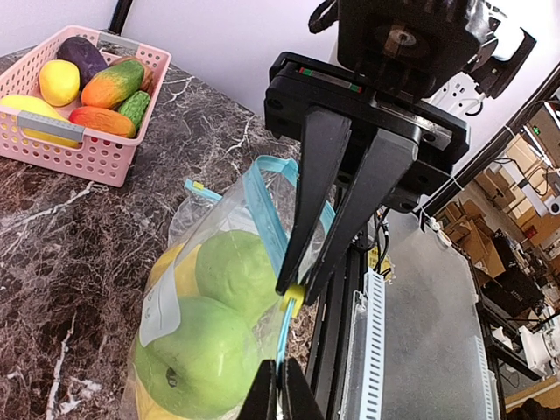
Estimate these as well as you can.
**Question:** Give the along-axis distance from the fingertip plane to the pink basket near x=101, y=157. Report lengths in cm. Number only.
**Answer:** 23.0

**Question:** What two moves in the plane at right angles to the fingers would put the TCP in line with the pink basket? Report lengths in cm.
**Answer:** left: 19.5 / up: 2.2

